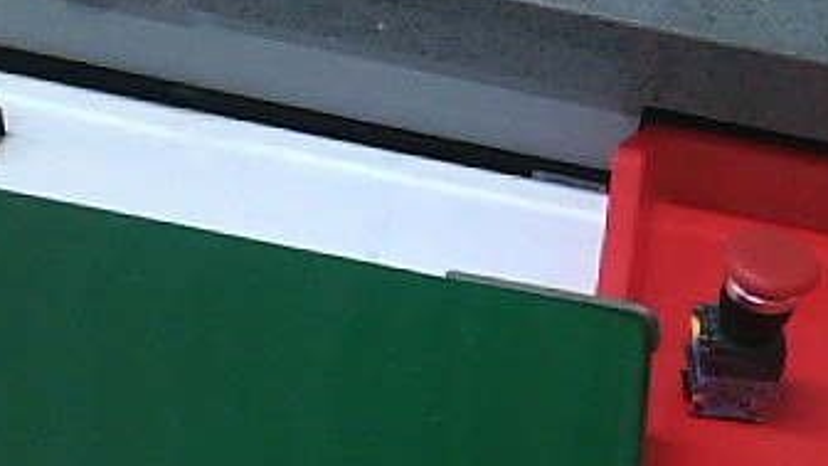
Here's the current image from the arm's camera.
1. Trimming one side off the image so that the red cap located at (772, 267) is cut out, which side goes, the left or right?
right
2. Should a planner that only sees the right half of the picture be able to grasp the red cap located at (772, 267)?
yes
